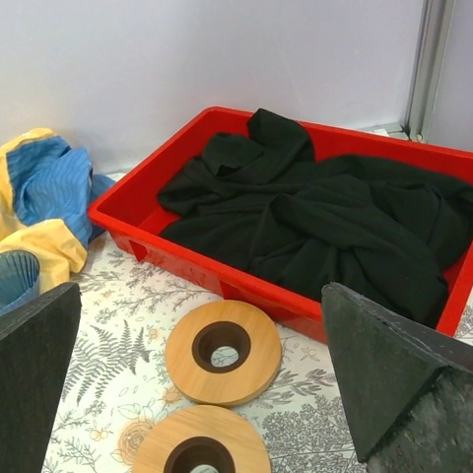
The real-world width of the wooden disc at (225, 324) is close to 11.9 centimetres.
